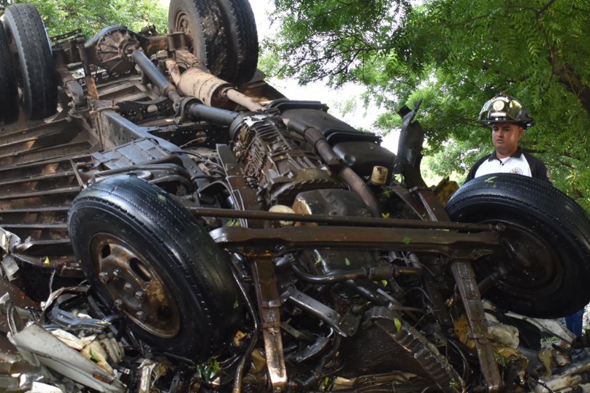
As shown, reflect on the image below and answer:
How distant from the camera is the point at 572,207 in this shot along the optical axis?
4.51m

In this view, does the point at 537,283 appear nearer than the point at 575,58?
Yes

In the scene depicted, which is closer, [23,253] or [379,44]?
[23,253]

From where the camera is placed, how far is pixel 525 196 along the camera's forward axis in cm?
453

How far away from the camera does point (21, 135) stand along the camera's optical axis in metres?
8.27

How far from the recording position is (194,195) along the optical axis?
16.8 feet

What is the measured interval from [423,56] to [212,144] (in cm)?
240

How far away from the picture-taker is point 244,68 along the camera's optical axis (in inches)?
335

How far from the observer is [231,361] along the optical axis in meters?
4.05

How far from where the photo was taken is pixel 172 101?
729 cm

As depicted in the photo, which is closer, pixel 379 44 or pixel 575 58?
pixel 575 58

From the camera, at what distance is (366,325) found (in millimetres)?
3896

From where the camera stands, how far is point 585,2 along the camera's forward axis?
636 cm

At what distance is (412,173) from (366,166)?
33cm

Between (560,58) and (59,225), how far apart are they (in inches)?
162

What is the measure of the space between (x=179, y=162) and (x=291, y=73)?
184 inches

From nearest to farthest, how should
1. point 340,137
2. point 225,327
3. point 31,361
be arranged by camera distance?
point 225,327 < point 31,361 < point 340,137

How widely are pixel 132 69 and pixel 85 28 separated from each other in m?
10.9

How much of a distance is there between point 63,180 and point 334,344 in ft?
14.6

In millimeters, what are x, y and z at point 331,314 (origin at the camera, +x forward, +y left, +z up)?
(3961, -189, -602)

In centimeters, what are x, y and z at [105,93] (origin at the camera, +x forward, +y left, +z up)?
(811, 193, 106)

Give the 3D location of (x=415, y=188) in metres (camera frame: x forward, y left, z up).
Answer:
(5.09, -0.80, 0.06)

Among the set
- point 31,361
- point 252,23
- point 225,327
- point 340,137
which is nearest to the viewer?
point 225,327
